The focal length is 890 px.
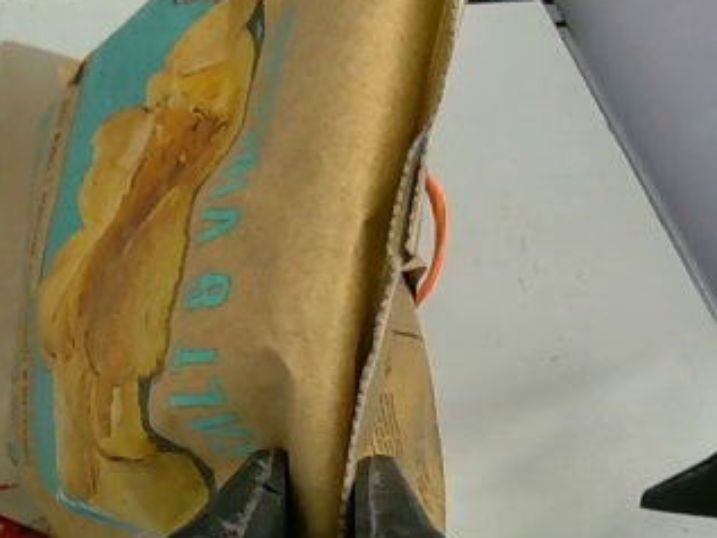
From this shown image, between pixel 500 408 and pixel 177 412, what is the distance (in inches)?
21.83

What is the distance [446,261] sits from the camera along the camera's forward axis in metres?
0.738

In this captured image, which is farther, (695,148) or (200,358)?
(695,148)

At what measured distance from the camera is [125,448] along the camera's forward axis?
187 mm

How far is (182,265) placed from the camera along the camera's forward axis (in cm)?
17.6

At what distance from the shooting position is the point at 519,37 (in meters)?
0.903

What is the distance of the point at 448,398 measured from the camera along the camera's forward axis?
67.6 cm

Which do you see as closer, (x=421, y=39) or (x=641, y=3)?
(x=421, y=39)

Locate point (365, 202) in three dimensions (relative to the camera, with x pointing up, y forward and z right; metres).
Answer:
(0.011, 0.151, 0.001)

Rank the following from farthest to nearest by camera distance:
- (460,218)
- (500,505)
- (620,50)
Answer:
(620,50) → (460,218) → (500,505)

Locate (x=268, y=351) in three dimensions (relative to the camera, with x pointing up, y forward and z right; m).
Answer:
(-0.013, 0.142, -0.014)

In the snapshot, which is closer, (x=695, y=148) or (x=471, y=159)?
(x=471, y=159)

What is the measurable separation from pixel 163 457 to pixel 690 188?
2.658 feet

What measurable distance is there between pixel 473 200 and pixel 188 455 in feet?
2.090

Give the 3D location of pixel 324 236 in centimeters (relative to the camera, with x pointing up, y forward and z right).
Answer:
(0.5, 14.8, -0.6)

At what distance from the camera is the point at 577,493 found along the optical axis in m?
0.679

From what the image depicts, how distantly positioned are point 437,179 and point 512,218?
0.075 metres

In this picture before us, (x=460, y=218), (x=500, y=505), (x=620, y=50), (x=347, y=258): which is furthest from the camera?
(x=620, y=50)

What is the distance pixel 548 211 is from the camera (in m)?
0.808

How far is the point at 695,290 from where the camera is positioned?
0.833 metres

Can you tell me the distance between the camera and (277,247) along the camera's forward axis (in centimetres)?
15.0

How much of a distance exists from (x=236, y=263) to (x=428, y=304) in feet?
1.838

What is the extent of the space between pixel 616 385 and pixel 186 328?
638 mm
